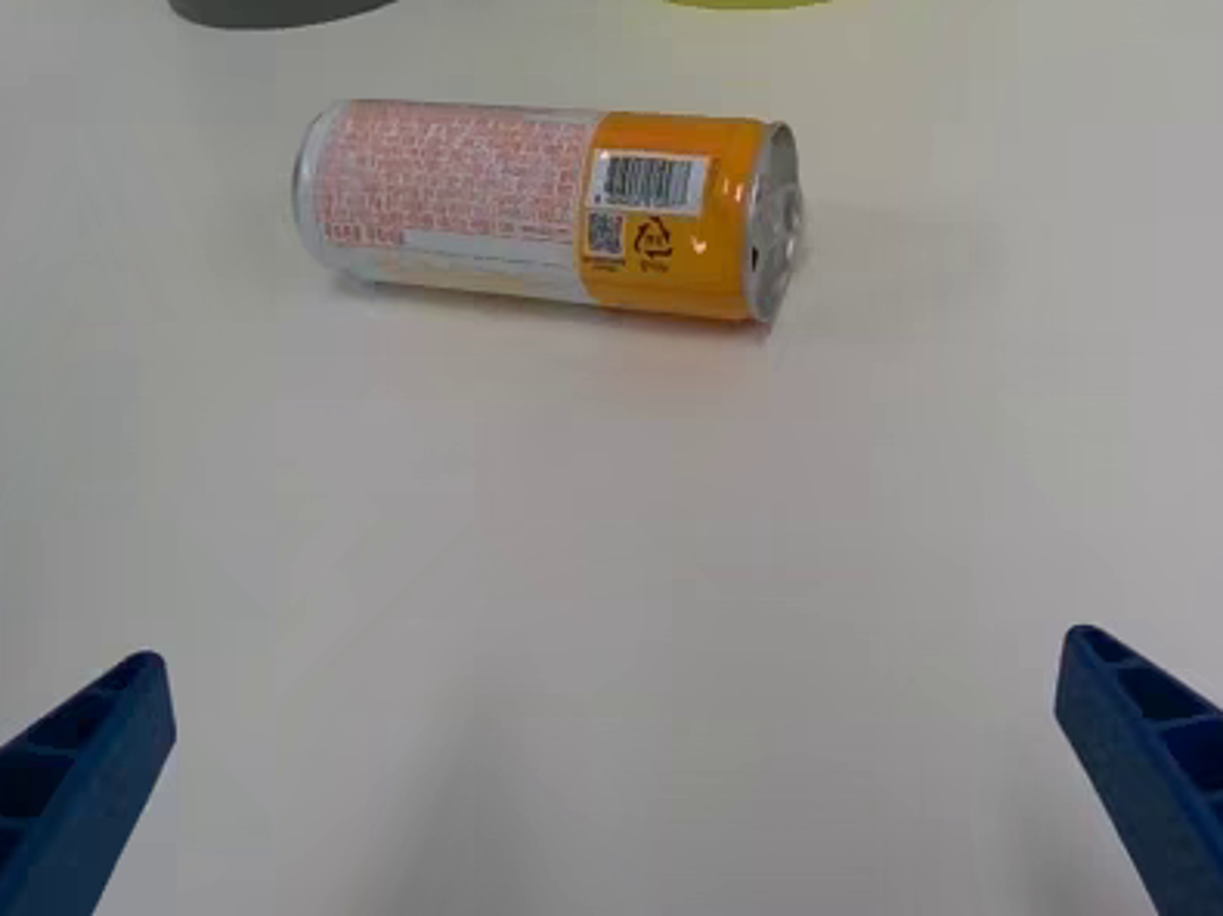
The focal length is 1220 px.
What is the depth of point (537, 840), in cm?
22.5
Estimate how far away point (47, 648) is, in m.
0.276
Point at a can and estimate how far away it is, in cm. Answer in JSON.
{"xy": [654, 215], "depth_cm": 30.3}
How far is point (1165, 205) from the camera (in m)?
0.344
